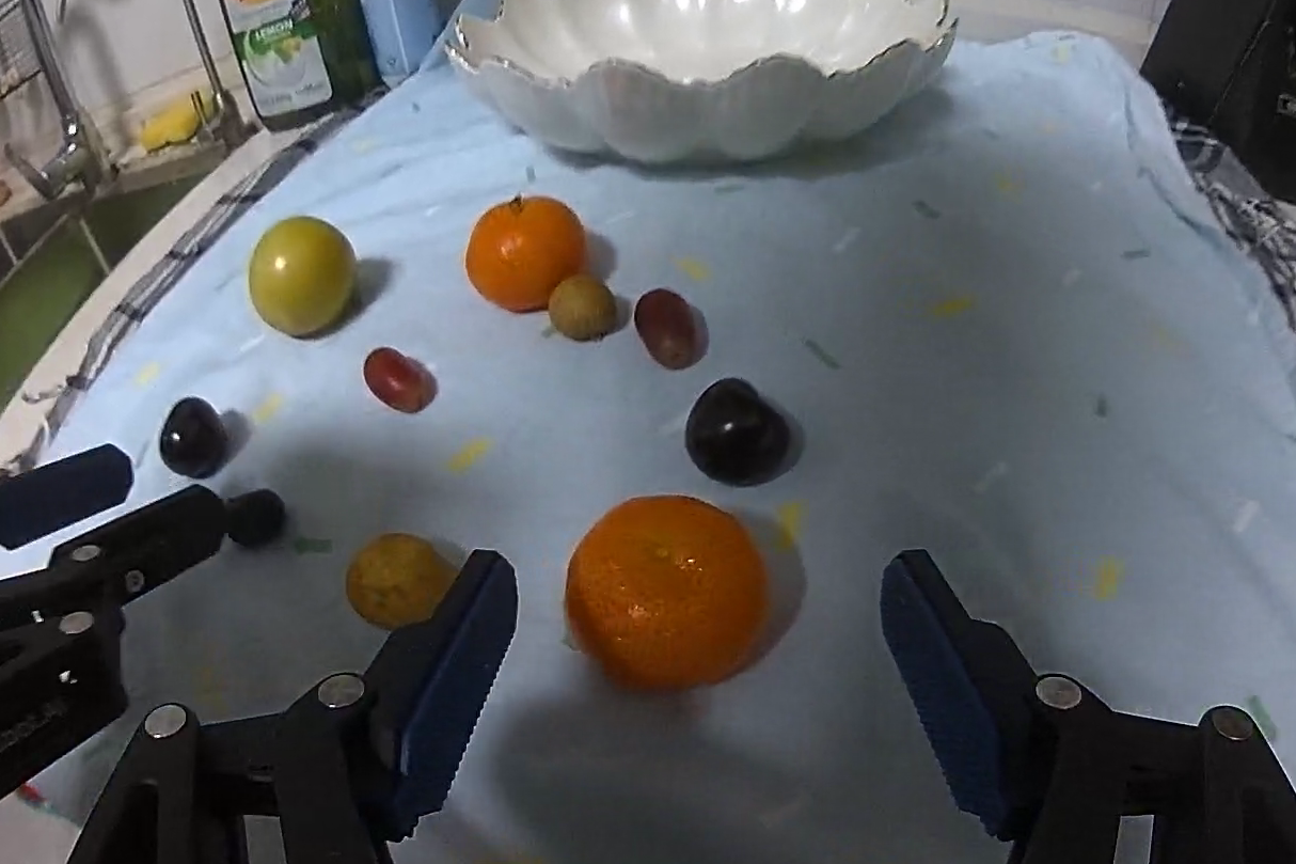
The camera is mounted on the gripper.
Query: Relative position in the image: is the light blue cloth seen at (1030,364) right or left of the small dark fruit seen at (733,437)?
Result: right
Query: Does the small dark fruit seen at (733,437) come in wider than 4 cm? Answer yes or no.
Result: No
